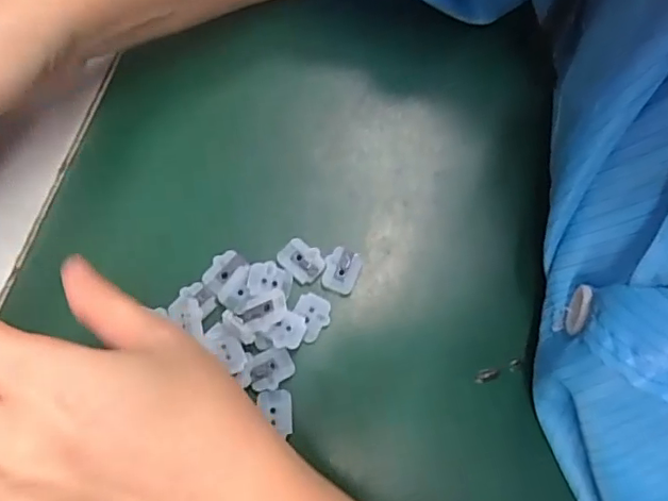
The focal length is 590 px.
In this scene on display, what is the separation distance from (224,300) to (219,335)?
18 mm

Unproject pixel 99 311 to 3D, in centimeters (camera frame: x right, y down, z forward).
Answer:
(-8.7, 2.2, 21.3)

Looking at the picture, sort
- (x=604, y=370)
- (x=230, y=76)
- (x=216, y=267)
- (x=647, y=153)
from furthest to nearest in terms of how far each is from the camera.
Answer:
(x=230, y=76) > (x=216, y=267) > (x=647, y=153) > (x=604, y=370)

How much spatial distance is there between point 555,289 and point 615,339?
0.054 meters

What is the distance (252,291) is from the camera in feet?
0.893

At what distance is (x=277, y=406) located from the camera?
26.2 centimetres

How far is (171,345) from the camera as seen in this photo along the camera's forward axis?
0.198 m

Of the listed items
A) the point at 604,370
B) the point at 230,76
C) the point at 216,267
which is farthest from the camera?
the point at 230,76

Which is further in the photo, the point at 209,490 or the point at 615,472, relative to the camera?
the point at 615,472

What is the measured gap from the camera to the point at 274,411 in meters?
0.261

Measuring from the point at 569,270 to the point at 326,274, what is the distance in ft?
0.349

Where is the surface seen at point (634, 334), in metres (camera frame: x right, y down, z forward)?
(0.097, 0.027, 0.196)

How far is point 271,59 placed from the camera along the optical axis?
0.323 m

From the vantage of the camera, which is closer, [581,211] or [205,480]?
[205,480]

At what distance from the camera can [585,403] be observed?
0.216m

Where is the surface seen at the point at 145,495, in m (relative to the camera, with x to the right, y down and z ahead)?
(-0.056, 0.073, 0.172)

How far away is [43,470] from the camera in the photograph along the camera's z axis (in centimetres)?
16.5

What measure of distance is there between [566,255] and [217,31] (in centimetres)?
20.7

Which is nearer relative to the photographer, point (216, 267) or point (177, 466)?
point (177, 466)

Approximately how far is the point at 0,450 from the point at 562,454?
0.216m

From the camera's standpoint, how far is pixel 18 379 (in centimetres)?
16.5

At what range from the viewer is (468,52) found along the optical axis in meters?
0.327

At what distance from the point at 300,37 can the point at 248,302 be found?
15.3 cm
